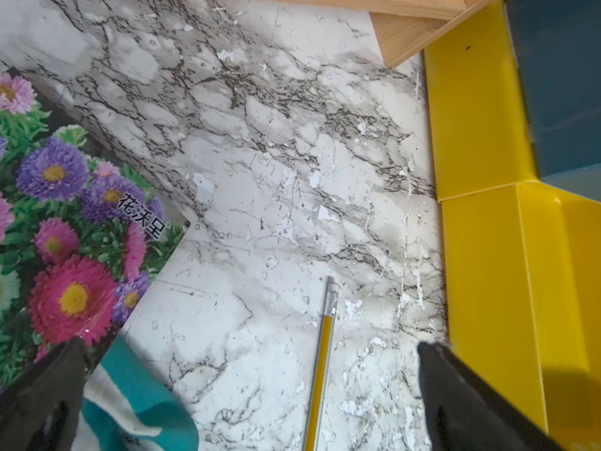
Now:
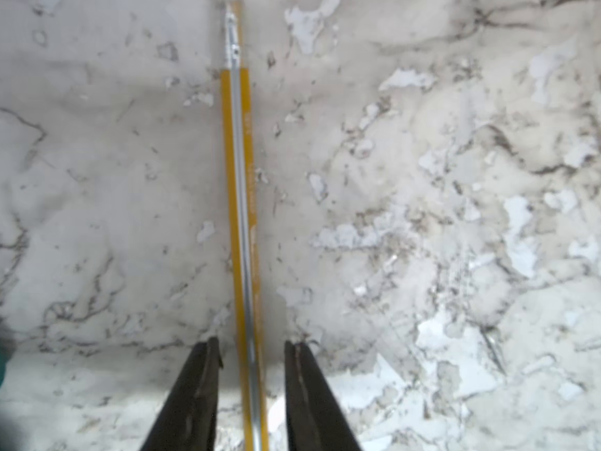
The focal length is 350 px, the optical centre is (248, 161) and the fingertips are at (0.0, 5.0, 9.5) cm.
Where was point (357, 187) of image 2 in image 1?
[358, 383]
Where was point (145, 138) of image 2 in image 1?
[289, 333]
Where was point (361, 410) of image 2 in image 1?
out of view
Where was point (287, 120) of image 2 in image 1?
[339, 344]
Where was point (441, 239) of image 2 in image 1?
[384, 420]
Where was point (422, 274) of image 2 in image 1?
[376, 437]
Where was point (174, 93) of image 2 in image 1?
[304, 317]
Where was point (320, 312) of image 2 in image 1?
[337, 449]
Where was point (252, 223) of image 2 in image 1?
[322, 389]
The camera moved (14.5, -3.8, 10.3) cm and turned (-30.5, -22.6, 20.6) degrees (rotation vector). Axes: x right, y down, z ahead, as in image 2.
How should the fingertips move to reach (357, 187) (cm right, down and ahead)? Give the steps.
In image 1: (358, 383)
Lens distortion: small
Corrected for the turn = (358, 383) rotated by (30.5, 22.6, -20.6) degrees = (558, 118)
Disparity in x = 558 - 357 = 201 px
Pixels from centre = 558 - 248 = 310 px
Depth = (focal length · move right - pixels from centre · move ahead) / disparity = (350 · 14.5 - 310 · 10.3) / 201 = (5075 - 3193) / 201 = 1882 / 201 = 9.4 cm
Right of the camera = (x - centre x) · depth / focal length = (357 - 248) · 9.4 / 350 = 2.9 cm
Down from the camera = (y - centre y) · depth / focal length = (187 - 161) · 9.4 / 350 = 0.7 cm
From the fingertips = (right, down, depth) - fingertips = (2.9, 0.7, 9.4) - (0.0, 5.0, 9.5) = (2.9, -4.3, -0.1) cm
Between the fingers? no
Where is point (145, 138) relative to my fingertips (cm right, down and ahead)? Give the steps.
In image 1: (289, 333)
Lens distortion: small
Corrected for the turn = (289, 333) rotated by (30.5, 22.6, -20.6) degrees = (463, 93)
Disparity in x = 463 - 145 = 318 px
Pixels from centre = 463 - 248 = 215 px
Depth = (focal length · move right - pixels from centre · move ahead) / disparity = (350 · 14.5 - 215 · 10.3) / 318 = (5075 - 2214.5) / 318 = 2860.5 / 318 = 9.0 cm
Right of the camera = (x - centre x) · depth / focal length = (145 - 248) · 9.0 / 350 = -2.6 cm
Down from the camera = (y - centre y) · depth / focal length = (138 - 161) · 9.0 / 350 = -0.6 cm
From the fingertips = (right, down, depth) - fingertips = (-2.6, -0.6, 9.0) - (0.0, 5.0, 9.5) = (-2.6, -5.6, -0.5) cm
Between the fingers? no
